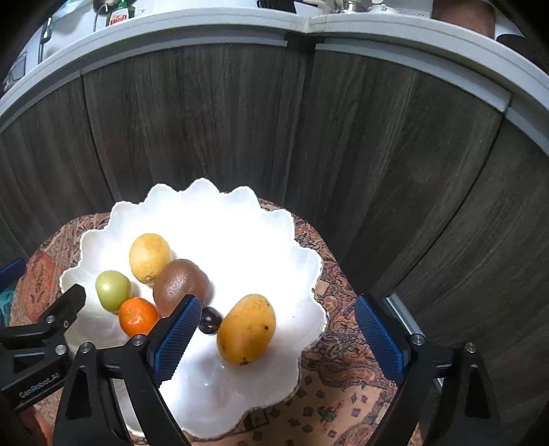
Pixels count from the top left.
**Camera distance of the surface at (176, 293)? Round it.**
The camera is 7 inches from the surface at (176, 293).

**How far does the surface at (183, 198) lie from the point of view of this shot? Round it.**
It's about 10 inches away.

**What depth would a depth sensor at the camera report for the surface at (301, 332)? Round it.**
7 inches.

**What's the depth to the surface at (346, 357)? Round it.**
It's 8 inches away.

